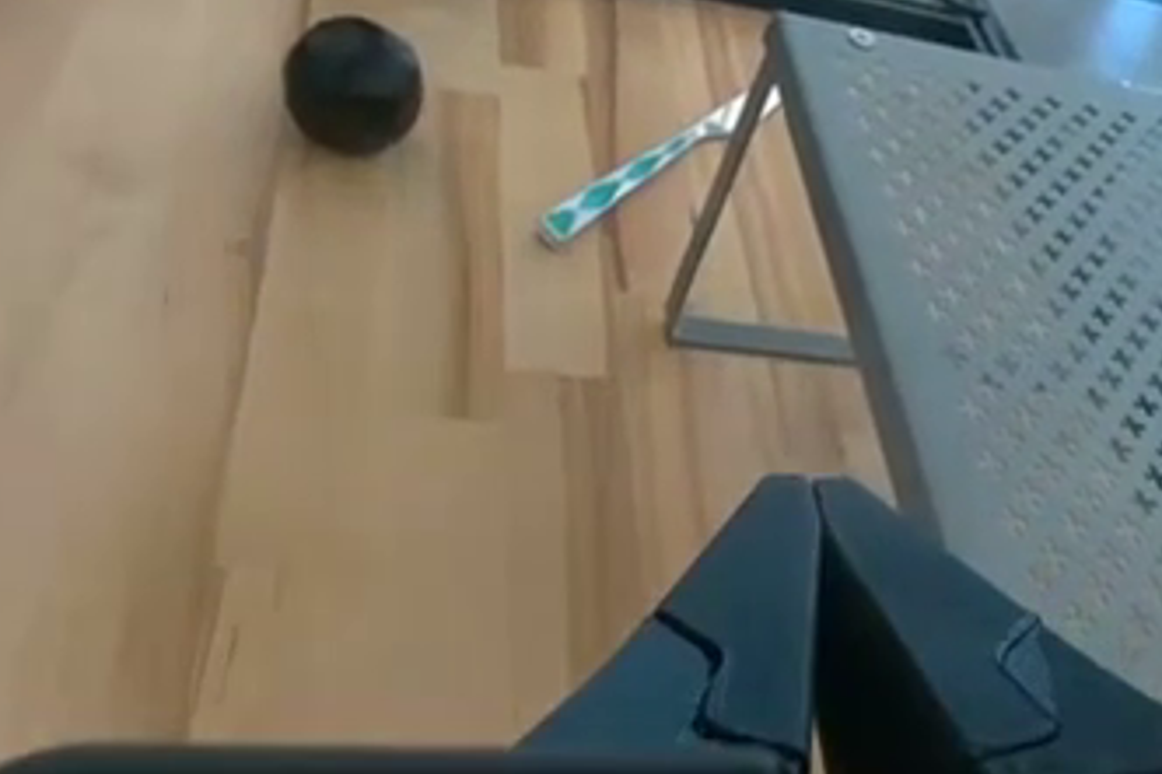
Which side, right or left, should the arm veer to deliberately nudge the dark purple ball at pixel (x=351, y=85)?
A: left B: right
A: left
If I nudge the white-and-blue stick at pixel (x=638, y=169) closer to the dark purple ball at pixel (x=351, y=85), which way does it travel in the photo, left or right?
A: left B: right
A: left
